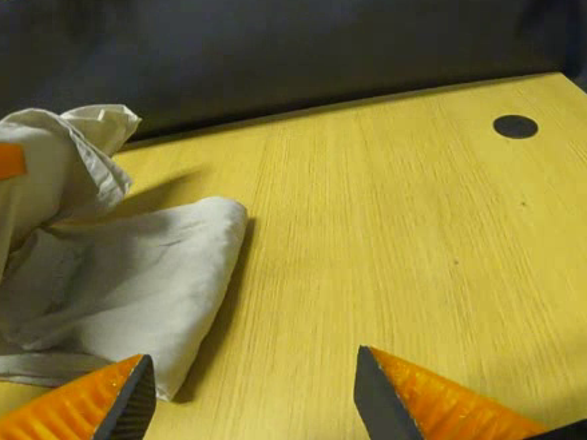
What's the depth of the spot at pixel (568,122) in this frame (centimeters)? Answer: Maybe 43.7 centimeters.
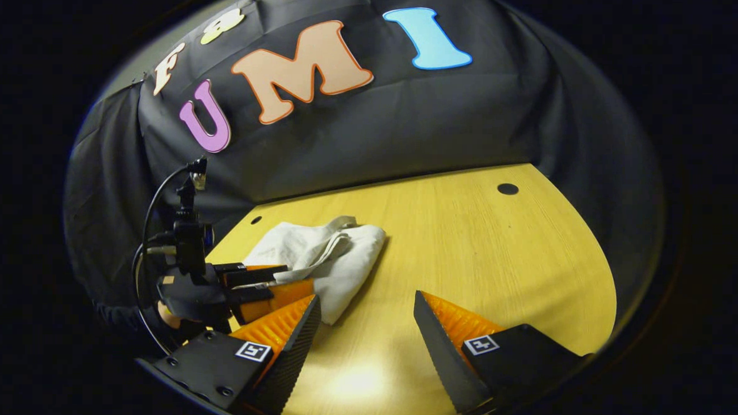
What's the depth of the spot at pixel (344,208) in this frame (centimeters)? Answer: Maybe 55.6 centimeters.
